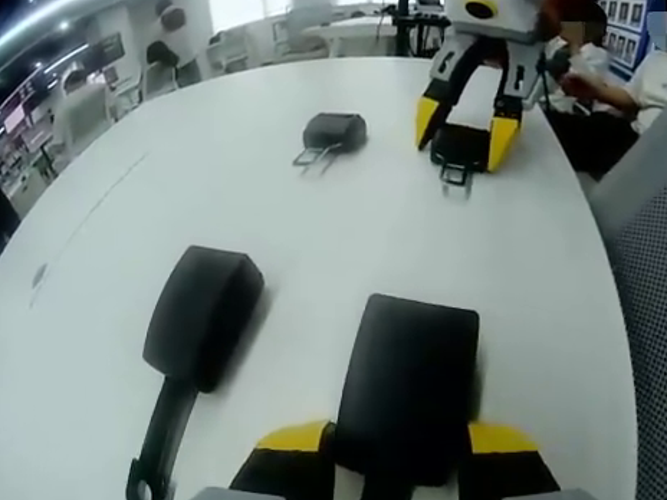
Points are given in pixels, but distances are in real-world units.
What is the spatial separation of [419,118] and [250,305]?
213 mm

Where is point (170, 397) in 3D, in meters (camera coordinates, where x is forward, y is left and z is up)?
(0.133, 0.092, -0.074)

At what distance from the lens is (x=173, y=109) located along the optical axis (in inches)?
23.42

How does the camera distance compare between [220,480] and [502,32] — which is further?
[502,32]

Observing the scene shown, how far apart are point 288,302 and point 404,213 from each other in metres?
0.100

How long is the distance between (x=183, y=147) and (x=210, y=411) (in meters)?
0.367

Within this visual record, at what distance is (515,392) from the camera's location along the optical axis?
112mm

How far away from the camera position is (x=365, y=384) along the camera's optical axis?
0.356 feet

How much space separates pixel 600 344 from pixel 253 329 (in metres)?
0.197

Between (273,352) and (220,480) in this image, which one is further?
(273,352)

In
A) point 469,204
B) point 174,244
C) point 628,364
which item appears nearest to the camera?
point 628,364

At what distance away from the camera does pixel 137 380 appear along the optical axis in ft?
0.494

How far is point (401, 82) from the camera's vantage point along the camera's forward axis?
16.82 inches

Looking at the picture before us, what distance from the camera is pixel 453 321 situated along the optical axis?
11.5 cm

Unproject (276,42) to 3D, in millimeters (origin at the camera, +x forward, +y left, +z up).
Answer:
(3913, 1038, 3221)

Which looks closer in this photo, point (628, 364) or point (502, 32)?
point (628, 364)

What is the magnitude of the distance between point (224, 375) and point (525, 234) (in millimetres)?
206

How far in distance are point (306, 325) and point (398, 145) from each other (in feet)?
0.646

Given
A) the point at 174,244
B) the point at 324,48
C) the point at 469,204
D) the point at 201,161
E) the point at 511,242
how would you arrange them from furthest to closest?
1. the point at 324,48
2. the point at 201,161
3. the point at 174,244
4. the point at 469,204
5. the point at 511,242

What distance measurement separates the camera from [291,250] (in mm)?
199

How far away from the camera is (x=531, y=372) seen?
0.381 ft

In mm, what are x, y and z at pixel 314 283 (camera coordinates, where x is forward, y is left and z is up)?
(177, 11, -20)

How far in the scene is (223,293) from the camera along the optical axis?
5.76 inches
